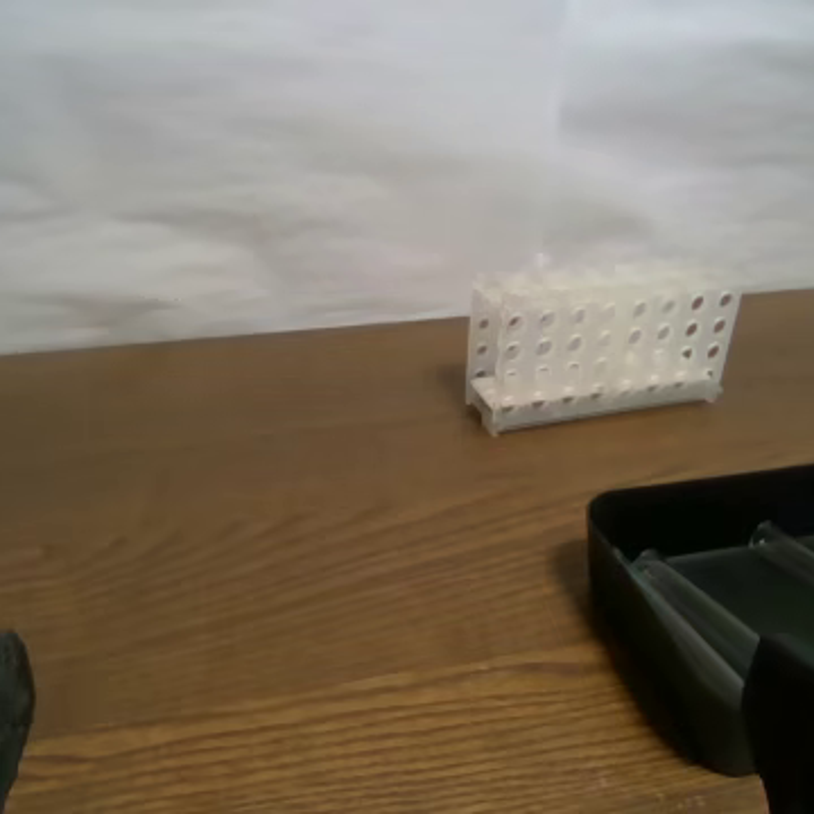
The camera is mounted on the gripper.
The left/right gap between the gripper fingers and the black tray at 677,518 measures 5in to the right.
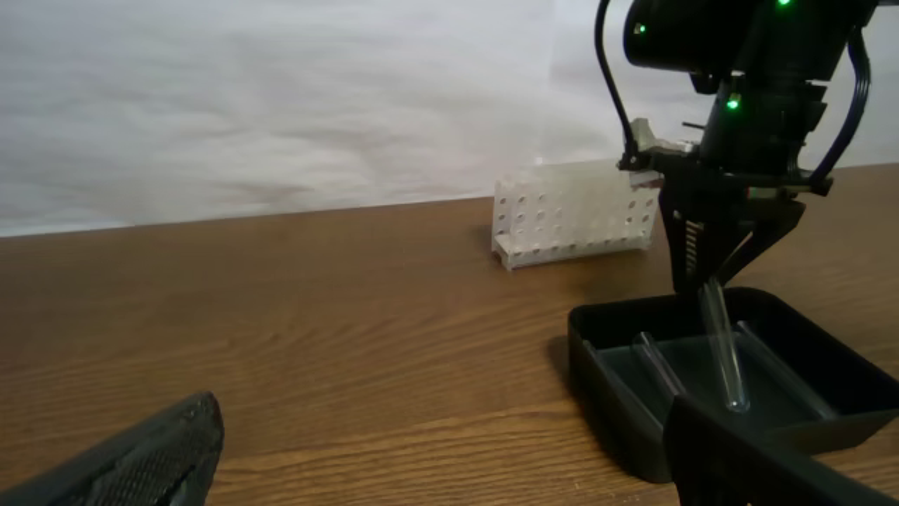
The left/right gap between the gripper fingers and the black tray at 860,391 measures 11in to the right.
